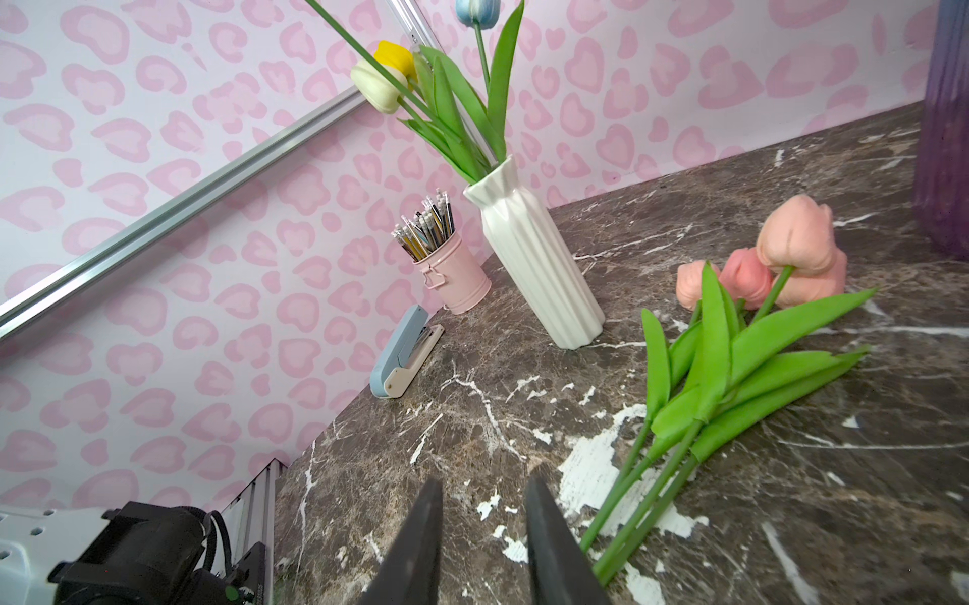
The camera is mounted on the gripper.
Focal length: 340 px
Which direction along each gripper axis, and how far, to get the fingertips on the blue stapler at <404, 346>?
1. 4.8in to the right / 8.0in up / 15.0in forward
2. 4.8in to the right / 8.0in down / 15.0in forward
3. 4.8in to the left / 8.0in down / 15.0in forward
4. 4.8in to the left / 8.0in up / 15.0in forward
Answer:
3
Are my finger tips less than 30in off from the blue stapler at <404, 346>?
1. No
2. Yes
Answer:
2
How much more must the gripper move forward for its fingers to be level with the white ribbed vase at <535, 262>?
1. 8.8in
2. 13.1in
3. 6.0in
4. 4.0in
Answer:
1
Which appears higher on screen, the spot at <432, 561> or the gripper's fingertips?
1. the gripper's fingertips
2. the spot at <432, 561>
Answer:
1
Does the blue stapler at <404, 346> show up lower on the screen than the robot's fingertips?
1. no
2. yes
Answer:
1
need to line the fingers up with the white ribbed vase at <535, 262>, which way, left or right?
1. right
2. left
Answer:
1
